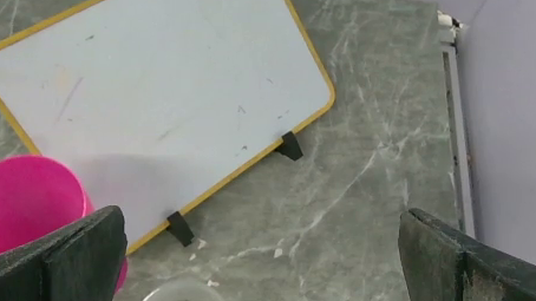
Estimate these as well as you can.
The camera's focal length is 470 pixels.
In the direction the fingers point, how far is the pink goblet seen at (17, 214) ahead of the jaws? I need it in inches. Just the number. 4.2
Which way is the pink goblet seen at (17, 214), left or right of the gripper jaws? left
